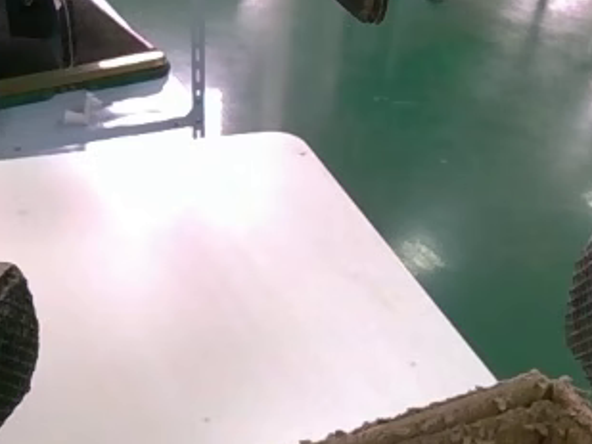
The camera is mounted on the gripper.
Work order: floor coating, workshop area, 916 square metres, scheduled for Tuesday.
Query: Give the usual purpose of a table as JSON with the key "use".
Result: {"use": "holding items or providing a surface to work on"}
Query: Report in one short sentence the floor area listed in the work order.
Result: The work order lists a floor area of 916 square metres.
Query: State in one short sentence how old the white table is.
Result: The photo can't show how old the white table is.
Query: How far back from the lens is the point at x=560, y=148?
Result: approx. 8.7 feet
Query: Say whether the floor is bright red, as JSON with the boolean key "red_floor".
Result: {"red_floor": false}
